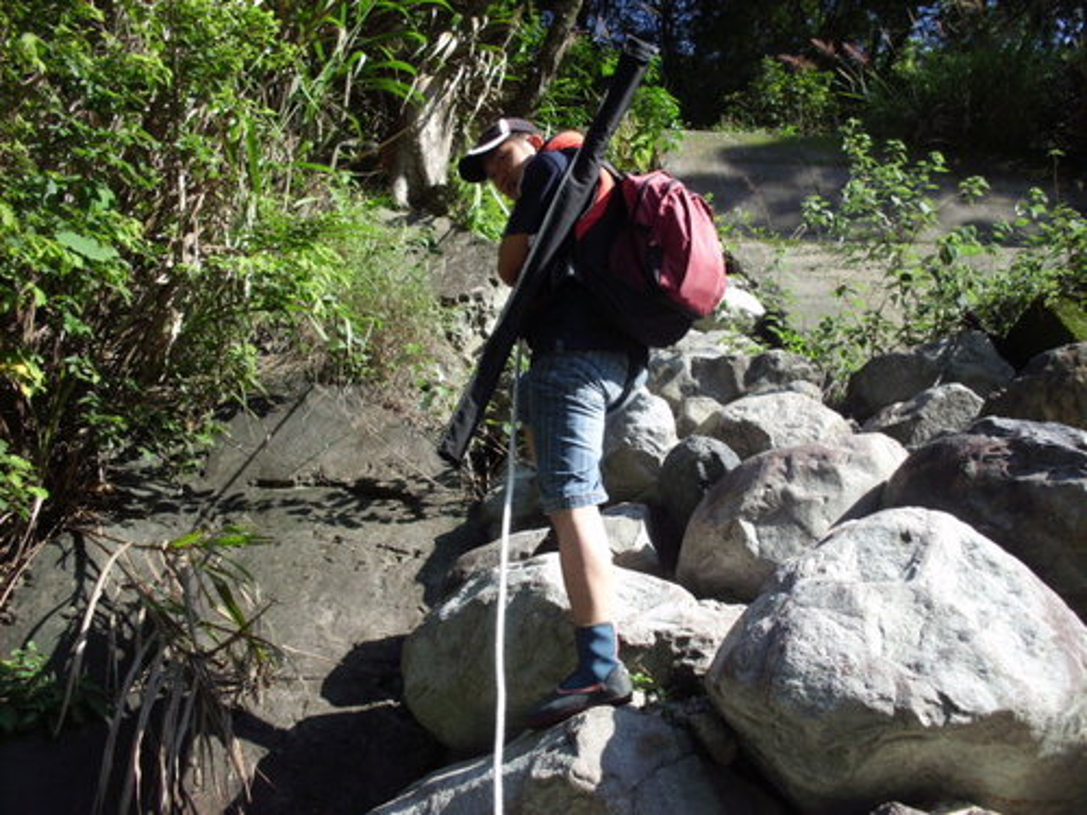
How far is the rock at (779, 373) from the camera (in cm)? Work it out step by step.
Opposite edges: (743, 379), (825, 377)
Actual span ≈ 38.9 cm
Span in the image = sqrt((825 - 743)^2 + (379 - 377)^2) = 82 px
Focal length ≈ 1130 px
Depth = focal length * actual span / span in the image = 1130 * 38.9 / 82 = 536.1 cm
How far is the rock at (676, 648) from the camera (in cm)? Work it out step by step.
Opposite edges: (635, 684), (746, 606)
Actual span ≈ 38.6 cm
Span in the image = sqrt((746 - 635)^2 + (684 - 606)^2) = 136 px
Depth = focal length * actual span / span in the image = 1130 * 38.6 / 136 = 320.7 cm
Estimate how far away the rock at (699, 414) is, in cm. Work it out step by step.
Opposite edges: (678, 434), (715, 399)
Actual span ≈ 23.5 cm
Span in the image = sqrt((715 - 678)^2 + (434 - 399)^2) = 51 px
Depth = focal length * actual span / span in the image = 1130 * 23.5 / 51 = 520.7 cm
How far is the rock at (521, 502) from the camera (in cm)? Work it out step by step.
Opposite edges: (479, 510), (538, 492)
Actual span ≈ 25.9 cm
Span in the image = sqrt((538 - 479)^2 + (510 - 492)^2) = 62 px
Depth = focal length * actual span / span in the image = 1130 * 25.9 / 62 = 472.0 cm
